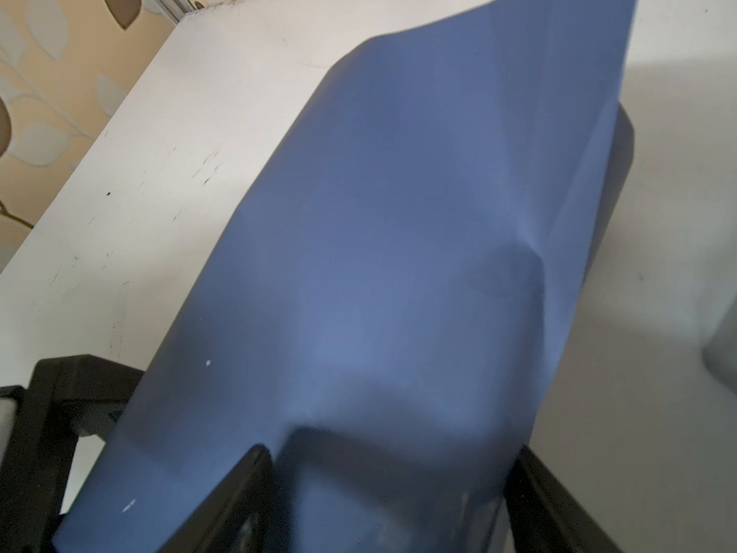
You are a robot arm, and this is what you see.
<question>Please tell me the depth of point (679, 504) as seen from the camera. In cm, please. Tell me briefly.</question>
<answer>Close to 11.1 centimetres.</answer>
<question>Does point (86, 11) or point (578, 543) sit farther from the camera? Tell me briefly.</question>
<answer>Point (86, 11) is the farther one.</answer>
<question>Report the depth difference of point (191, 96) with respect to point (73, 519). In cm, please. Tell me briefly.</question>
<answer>Around 30.9 centimetres, I think.</answer>
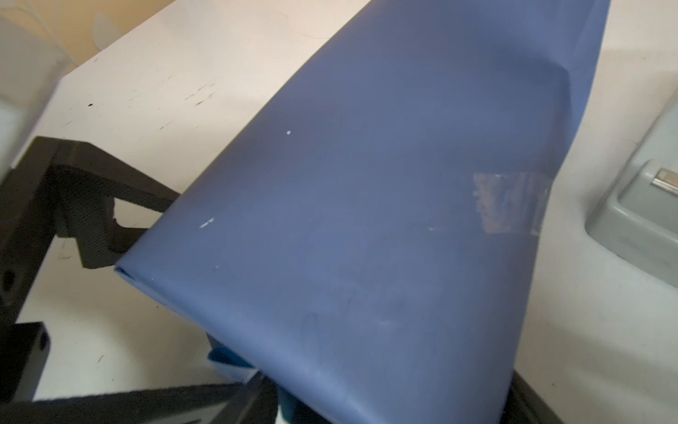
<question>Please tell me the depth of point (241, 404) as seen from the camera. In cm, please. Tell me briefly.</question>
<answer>Close to 7.8 centimetres.</answer>
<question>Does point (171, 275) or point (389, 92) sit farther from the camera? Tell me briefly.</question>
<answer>Point (389, 92) is the farther one.</answer>
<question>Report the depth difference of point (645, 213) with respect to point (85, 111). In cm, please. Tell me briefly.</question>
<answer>Around -31.1 centimetres, I think.</answer>
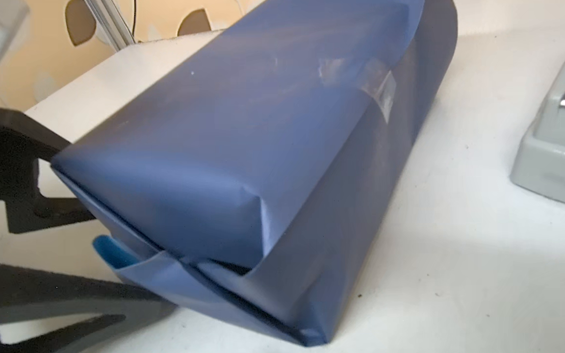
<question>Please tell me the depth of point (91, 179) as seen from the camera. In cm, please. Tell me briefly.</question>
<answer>Close to 13.3 centimetres.</answer>
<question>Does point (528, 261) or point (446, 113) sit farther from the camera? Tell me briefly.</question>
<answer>Point (446, 113) is the farther one.</answer>
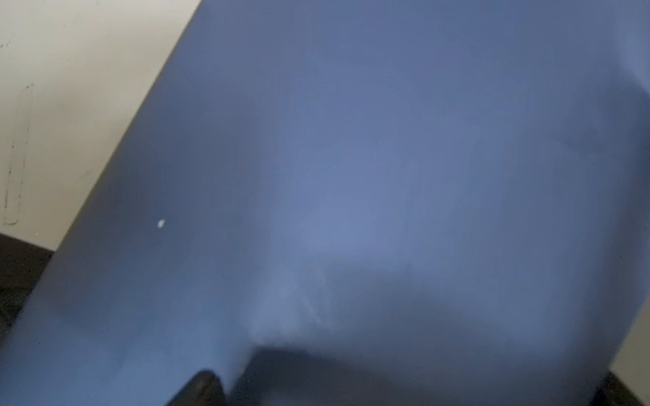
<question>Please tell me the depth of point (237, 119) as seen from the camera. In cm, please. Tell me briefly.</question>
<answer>Close to 11.9 centimetres.</answer>
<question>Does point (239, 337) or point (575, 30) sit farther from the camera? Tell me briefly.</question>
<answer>Point (239, 337) is the farther one.</answer>
